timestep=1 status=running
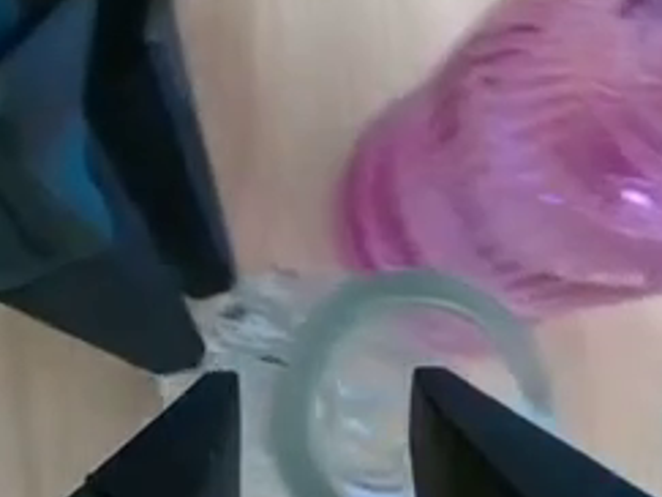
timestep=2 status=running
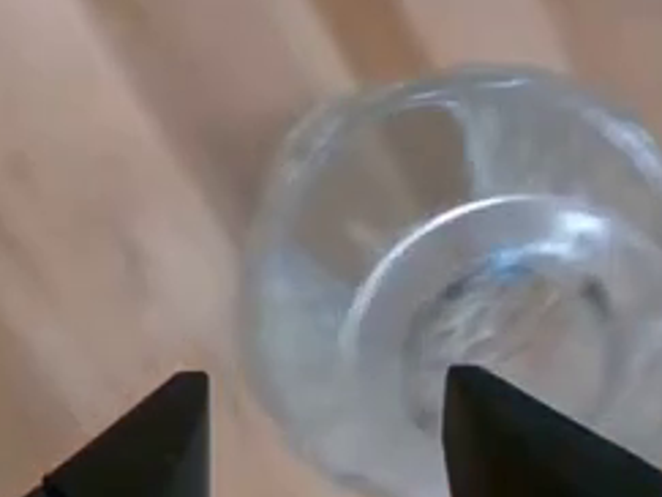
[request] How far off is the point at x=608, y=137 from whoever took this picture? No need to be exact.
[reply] about 21 cm
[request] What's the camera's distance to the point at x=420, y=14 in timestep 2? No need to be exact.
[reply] about 20 cm
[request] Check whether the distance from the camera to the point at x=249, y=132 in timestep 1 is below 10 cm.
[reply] no
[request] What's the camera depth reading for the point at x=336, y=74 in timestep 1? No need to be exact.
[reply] about 24 cm
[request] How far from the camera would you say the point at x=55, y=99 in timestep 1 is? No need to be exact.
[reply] about 12 cm
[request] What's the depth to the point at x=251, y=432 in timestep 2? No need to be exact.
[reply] about 22 cm
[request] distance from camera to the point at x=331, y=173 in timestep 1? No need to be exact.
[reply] about 23 cm
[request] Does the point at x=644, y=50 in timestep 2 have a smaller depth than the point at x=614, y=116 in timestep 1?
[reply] no
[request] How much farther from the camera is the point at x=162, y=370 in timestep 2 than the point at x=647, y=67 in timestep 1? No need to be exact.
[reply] 7 cm
